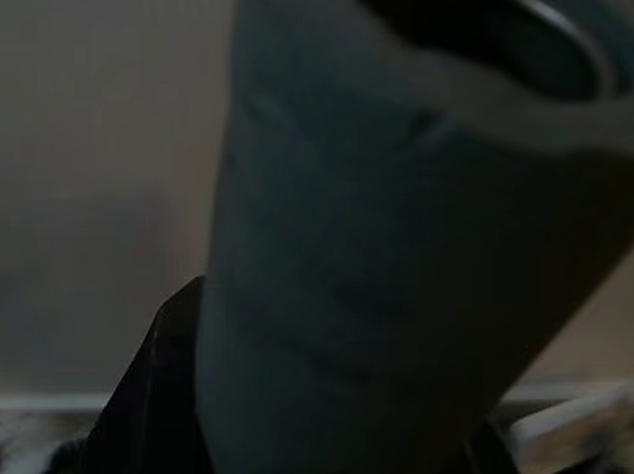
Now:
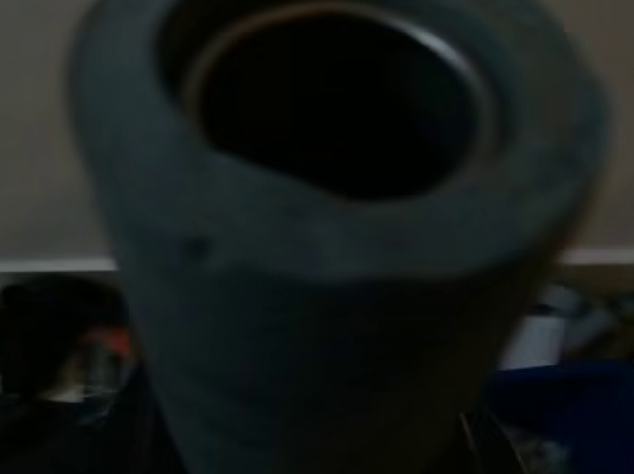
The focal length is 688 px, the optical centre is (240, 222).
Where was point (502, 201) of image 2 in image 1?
on the gripper
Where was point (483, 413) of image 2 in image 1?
on the gripper
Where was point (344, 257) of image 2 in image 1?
on the gripper
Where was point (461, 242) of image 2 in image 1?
on the gripper
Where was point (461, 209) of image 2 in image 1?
on the gripper
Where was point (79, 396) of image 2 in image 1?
out of view
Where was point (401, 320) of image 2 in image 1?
on the gripper
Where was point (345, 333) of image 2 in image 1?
on the gripper
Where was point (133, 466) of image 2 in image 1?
on the gripper
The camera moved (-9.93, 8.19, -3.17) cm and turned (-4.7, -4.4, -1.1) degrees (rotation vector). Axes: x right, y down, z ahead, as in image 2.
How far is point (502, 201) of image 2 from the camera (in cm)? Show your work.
Same point in image 1: it moves with the camera, so can't triangulate
Depth ≈ 4.3 cm
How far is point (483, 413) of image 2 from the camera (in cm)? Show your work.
Same point in image 1: it moves with the camera, so can't triangulate
Depth ≈ 7.4 cm
